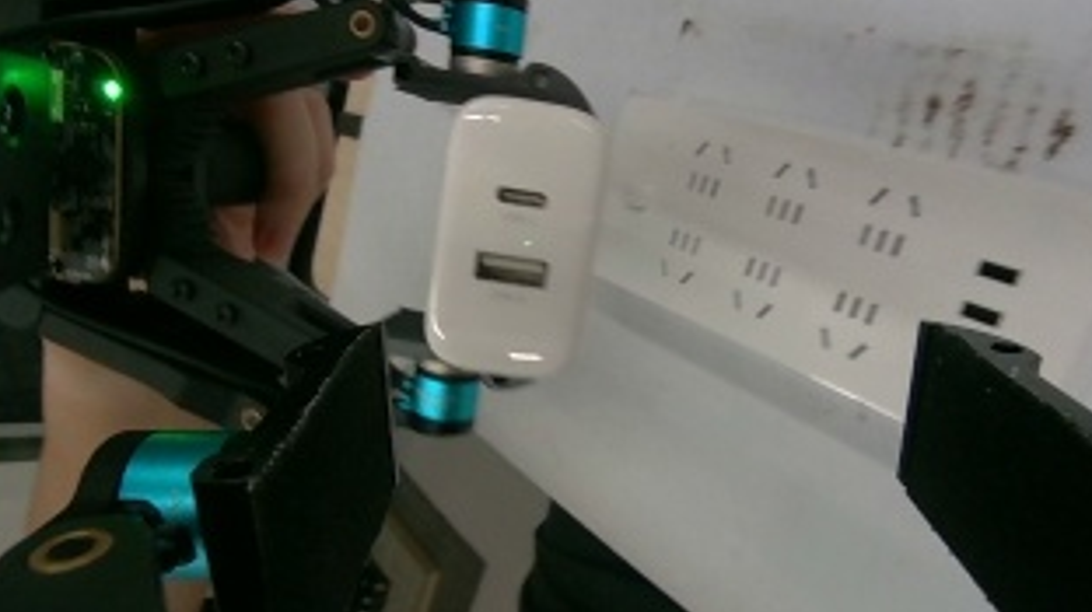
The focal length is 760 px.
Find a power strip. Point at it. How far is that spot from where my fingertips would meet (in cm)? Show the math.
Where the fingertips would meet: at (629, 375), depth ≈ 11.2 cm
Power strip: at (880, 271), depth ≈ 26.8 cm
Forward = object depth - fingertip depth = 26.8 - 11.2 = 15.6 cm
Right of the fingertips ≈ 10.1 cm
Down from the fingertips ≈ -2.8 cm
Distance = √(forward² + right² + down²) = √(15.6² + 10.1² + (-2.8)²) = 18.8 cm
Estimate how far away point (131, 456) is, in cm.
7.5
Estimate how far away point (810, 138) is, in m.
0.290
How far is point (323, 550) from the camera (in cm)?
8.0
